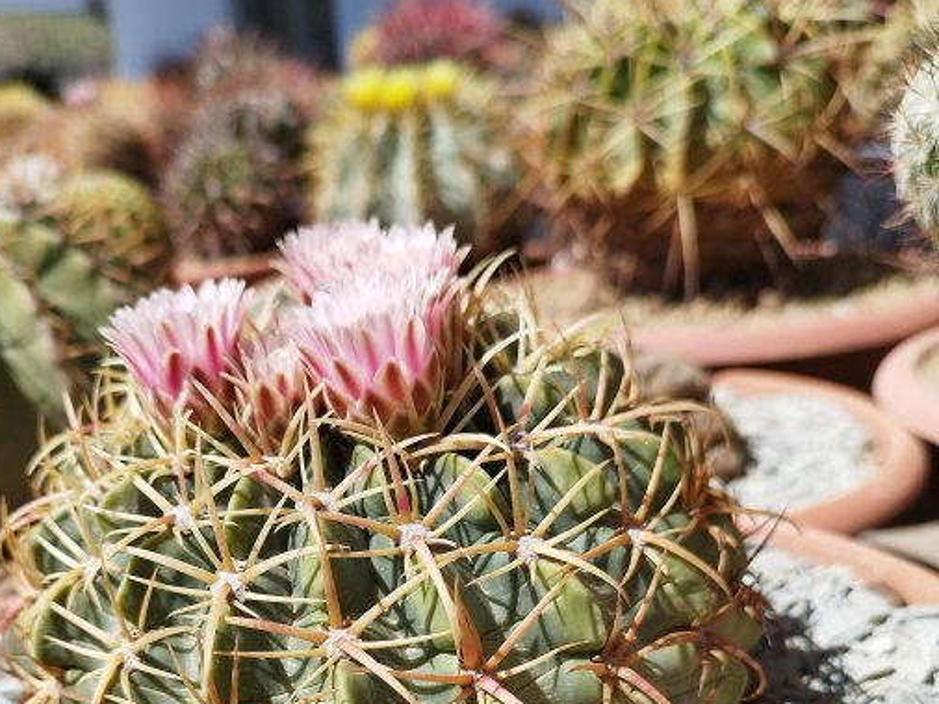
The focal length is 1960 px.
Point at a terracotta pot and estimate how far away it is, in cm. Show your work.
Pixel: (884, 446)
Opposite edges: (733, 368), (908, 506)
Apparent size = √((908 − 733)² + (506 − 368)²) = 223 px
True size ≈ 8.2 cm
Distance from the camera = focal length × true size / apparent size = 1960 × 8.2 / 223 = 72.1 cm
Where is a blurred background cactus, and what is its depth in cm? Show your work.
Pixel: (696, 125)
Opposite edges: (552, 225), (860, 13)
Apparent size = √((860 − 552)² + (225 − 13)²) = 374 px
True size ≈ 16.7 cm
Distance from the camera = focal length × true size / apparent size = 1960 × 16.7 / 374 = 87.5 cm
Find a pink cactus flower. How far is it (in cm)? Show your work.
Pixel: (364, 253)
Opposite edges: (282, 257), (466, 249)
Apparent size = √((466 − 282)² + (257 − 249)²) = 184 px
True size ≈ 5.1 cm
Distance from the camera = focal length × true size / apparent size = 1960 × 5.1 / 184 = 54.3 cm
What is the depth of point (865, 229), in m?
0.997
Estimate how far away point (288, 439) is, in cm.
51.1
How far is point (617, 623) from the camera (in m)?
0.510
